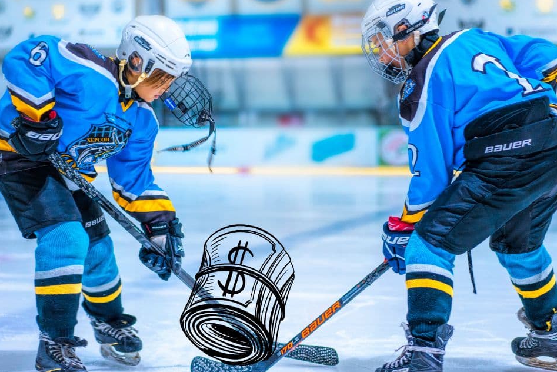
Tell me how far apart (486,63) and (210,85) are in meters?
11.9

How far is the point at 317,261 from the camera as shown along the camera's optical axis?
382cm

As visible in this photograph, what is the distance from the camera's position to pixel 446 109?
1.83 metres

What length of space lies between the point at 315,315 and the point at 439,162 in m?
1.13

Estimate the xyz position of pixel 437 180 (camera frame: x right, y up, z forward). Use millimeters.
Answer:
(381, 12, 1869)

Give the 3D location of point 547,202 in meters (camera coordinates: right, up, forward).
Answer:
(0.71, -0.04, 2.06)

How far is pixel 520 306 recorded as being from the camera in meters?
2.85

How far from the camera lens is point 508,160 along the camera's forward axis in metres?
1.86

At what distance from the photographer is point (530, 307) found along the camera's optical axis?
7.16 feet

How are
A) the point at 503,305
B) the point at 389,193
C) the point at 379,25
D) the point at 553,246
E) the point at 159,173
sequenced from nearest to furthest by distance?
the point at 379,25
the point at 503,305
the point at 553,246
the point at 389,193
the point at 159,173

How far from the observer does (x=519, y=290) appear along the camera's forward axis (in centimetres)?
219

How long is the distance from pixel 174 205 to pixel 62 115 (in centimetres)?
405

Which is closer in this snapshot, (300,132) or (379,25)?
(379,25)

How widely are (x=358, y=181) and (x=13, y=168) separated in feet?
21.9

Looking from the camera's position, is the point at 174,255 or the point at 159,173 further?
the point at 159,173

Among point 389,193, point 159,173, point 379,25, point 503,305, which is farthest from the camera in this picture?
point 159,173

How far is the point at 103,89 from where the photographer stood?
6.81 ft

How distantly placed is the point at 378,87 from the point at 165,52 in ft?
35.7

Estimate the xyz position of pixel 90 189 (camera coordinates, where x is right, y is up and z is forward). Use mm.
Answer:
(-519, -9, 2179)

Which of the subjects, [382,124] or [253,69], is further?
[253,69]

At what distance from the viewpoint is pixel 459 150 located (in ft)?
6.36

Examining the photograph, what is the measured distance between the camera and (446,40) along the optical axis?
1.91 metres

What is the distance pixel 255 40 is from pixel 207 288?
35.4 feet
